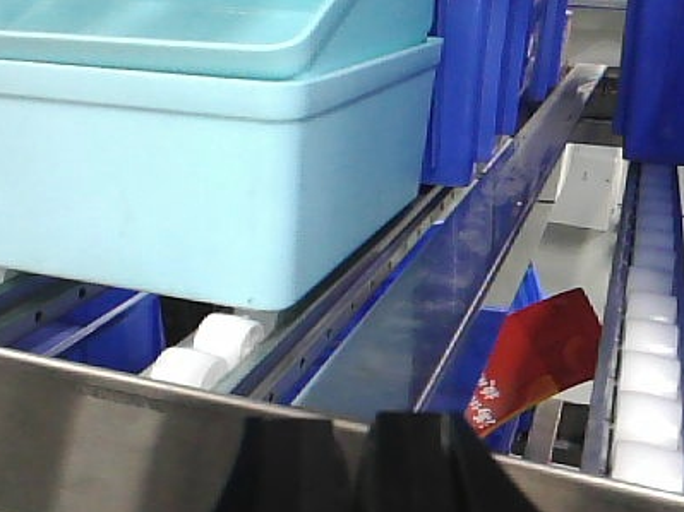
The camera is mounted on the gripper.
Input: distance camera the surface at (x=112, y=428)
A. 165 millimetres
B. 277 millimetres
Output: B.
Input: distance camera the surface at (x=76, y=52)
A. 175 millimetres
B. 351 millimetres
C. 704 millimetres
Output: B.
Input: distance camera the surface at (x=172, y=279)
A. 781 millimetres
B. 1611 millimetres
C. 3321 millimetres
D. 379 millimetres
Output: D.
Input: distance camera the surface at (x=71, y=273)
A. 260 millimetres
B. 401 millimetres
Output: B.
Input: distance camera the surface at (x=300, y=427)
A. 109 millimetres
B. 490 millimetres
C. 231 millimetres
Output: A.
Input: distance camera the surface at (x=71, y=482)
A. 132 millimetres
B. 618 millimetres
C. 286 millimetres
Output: C.
